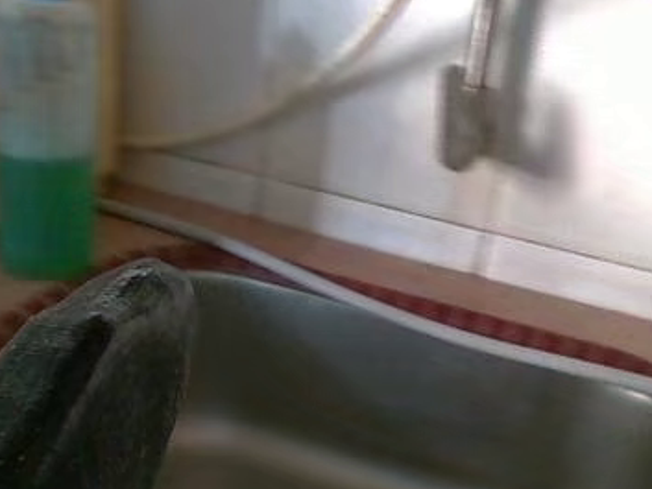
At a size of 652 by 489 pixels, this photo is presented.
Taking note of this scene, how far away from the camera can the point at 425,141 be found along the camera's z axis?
54.9 cm

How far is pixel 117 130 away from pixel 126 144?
0.56 inches

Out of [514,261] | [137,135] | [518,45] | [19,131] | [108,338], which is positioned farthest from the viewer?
[137,135]

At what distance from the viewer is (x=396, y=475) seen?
540 mm

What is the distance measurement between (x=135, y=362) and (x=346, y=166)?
50.5 cm

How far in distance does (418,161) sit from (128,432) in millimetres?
494

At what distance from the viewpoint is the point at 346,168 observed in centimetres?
57.8

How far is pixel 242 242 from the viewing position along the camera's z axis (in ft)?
1.805

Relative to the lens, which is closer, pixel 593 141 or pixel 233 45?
pixel 593 141

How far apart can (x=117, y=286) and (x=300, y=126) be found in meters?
0.504

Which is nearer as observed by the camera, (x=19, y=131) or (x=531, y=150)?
(x=19, y=131)

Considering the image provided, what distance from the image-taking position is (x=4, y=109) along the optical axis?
1.418 feet

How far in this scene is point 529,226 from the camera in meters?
0.544

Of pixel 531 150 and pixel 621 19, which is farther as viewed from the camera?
pixel 531 150

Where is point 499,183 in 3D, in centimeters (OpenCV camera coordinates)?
(12.9, -4.6, 54.1)

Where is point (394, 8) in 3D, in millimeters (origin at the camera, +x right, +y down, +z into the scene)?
(49, -169, 523)

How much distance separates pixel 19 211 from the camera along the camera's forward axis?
45.7 cm

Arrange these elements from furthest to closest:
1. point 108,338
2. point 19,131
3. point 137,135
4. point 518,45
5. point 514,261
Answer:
1. point 137,135
2. point 514,261
3. point 518,45
4. point 19,131
5. point 108,338

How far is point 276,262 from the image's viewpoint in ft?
1.756

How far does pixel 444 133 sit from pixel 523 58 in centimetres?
9.0

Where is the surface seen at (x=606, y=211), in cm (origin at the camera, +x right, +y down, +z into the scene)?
(20.2, -2.4, 52.1)

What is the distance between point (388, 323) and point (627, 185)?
0.640 feet

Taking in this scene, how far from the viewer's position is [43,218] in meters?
0.460
